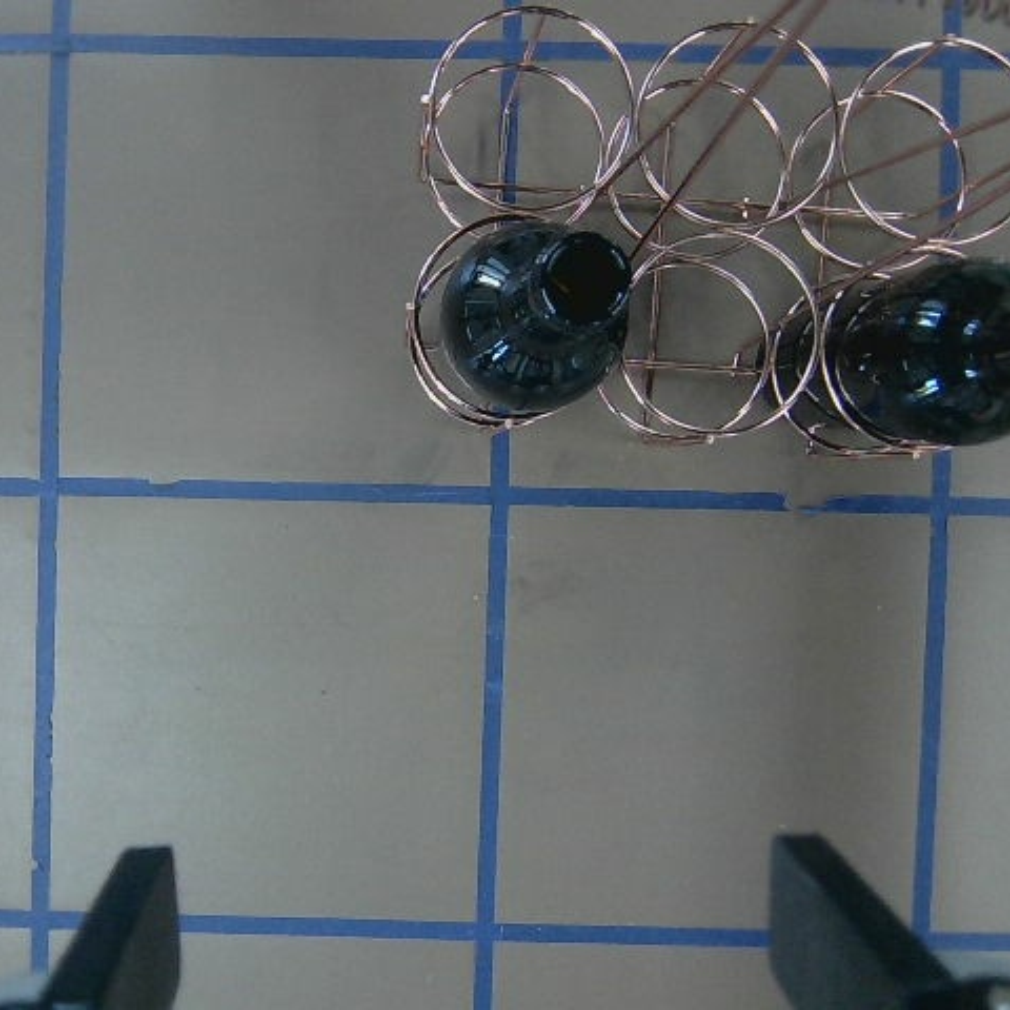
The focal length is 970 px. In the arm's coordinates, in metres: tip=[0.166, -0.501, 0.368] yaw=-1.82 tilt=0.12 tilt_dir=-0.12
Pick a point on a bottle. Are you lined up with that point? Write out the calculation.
Bottle: pixel (537, 295)
Going straight down, the gripper lands at: (430, 632)
Error right in the picture ≈ 0.028 m
Error up in the picture ≈ 0.121 m
Picture right, in the arm's axes = (cos(yaw), sin(yaw)) = (cos(-1.82), sin(-1.82)) = (-0.247, -0.969)
Picture up, in the arm's axes = (-sin(yaw), cos(yaw)) = (0.969, -0.247)
Move = error right × picture right + error up × picture up = 0.028 × (-0.247, -0.969) + 0.121 × (0.969, -0.247) = (0.110, -0.057) m
Goal = tip + move = (0.166, -0.501) + (0.110, -0.057) = (0.276, -0.558) m
Length of the move = √(0.110² + (-0.057)²) = 0.124 m
Lined up (within 0.02 m)? 0.124 ≥ 0.02, so no
